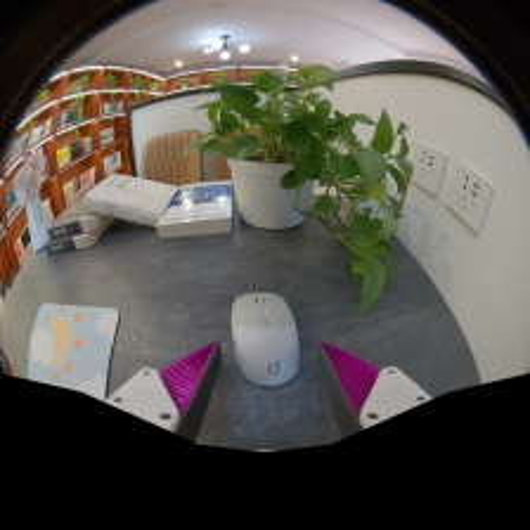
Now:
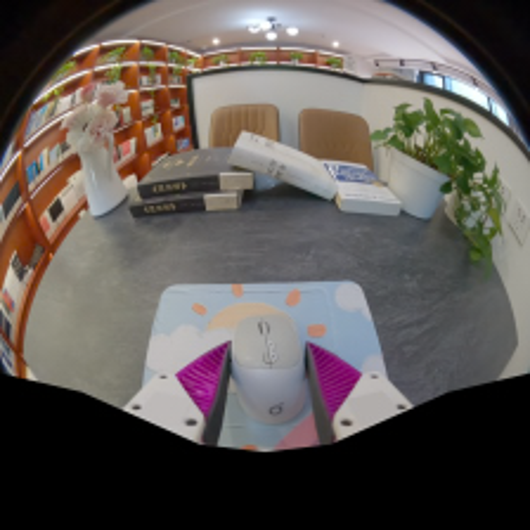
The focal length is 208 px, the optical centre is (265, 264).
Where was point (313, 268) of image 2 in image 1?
[100, 296]
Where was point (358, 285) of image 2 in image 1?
[117, 312]
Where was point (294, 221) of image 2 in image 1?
[115, 254]
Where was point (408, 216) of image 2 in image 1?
[250, 230]
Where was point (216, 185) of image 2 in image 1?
[79, 229]
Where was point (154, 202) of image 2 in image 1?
[54, 243]
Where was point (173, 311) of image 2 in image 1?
[40, 319]
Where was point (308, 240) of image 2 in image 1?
[112, 270]
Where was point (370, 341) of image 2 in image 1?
[102, 362]
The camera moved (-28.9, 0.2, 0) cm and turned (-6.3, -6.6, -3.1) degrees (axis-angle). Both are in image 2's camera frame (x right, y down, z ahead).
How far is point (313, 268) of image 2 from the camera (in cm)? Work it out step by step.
Match in image 1: (100, 296)
Lens distortion: too large to triangulate
Depth by eye ~ 26.8 cm
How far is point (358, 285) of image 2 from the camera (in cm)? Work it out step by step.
Match in image 1: (117, 312)
Lens distortion: too large to triangulate
Depth by eye ~ 24.6 cm
